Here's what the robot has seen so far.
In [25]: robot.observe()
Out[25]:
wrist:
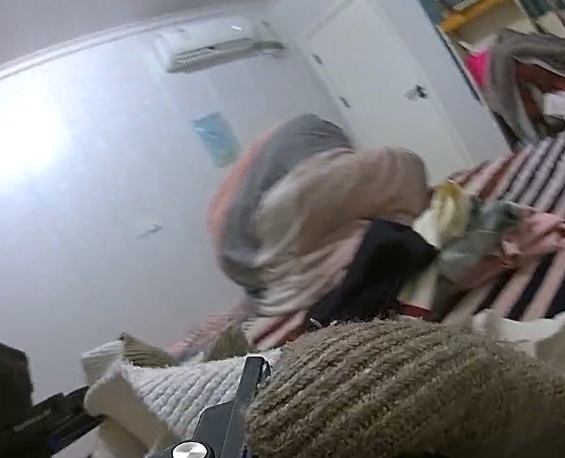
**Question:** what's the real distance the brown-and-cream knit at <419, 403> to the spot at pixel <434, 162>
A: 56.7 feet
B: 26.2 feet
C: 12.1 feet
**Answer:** C

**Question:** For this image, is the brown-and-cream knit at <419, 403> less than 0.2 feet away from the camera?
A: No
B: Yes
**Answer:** A

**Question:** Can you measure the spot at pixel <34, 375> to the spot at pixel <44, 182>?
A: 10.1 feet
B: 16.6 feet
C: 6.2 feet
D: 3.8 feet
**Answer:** D

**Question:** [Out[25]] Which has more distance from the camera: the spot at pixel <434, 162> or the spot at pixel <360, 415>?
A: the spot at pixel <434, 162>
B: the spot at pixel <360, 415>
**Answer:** A

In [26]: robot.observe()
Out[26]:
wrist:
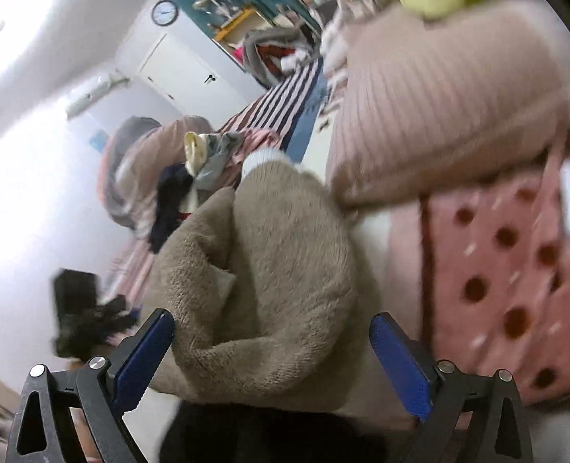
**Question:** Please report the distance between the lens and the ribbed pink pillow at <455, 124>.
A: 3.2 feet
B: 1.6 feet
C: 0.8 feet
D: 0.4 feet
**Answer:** D

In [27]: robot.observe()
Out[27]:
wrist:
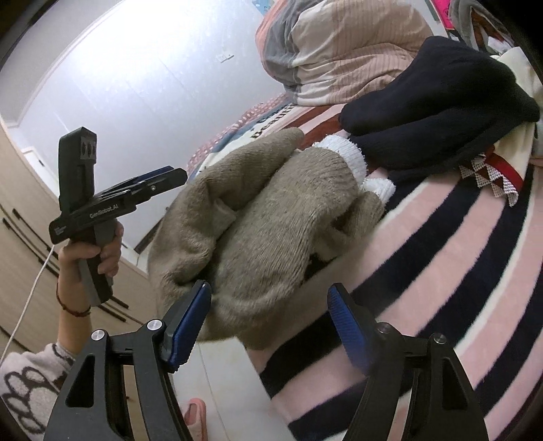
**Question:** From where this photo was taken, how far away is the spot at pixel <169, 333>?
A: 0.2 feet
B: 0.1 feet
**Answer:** A

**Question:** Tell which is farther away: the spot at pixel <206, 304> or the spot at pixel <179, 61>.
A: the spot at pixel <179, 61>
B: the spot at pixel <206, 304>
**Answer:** A

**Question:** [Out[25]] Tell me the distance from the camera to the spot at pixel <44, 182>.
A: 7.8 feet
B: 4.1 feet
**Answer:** A

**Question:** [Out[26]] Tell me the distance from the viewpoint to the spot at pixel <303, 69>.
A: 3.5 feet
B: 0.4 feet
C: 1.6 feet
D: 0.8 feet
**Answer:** A

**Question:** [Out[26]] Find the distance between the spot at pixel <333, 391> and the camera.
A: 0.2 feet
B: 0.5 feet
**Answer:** B

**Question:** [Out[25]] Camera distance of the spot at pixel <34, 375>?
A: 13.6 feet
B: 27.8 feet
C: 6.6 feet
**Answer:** C

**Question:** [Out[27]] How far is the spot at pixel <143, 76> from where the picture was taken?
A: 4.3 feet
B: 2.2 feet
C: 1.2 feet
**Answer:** A

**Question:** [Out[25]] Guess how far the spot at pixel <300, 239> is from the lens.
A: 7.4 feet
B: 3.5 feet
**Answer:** B

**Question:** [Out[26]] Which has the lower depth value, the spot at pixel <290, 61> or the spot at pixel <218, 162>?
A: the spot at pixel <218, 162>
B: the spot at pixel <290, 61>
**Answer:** A

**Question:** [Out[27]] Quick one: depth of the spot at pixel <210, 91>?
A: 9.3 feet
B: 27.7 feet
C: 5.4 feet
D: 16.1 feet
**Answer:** C

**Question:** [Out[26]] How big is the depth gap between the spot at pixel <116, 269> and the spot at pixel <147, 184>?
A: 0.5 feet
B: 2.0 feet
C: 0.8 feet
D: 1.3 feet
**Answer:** A

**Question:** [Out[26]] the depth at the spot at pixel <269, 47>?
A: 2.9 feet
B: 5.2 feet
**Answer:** B

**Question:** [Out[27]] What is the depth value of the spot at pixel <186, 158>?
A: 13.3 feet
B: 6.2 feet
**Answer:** B

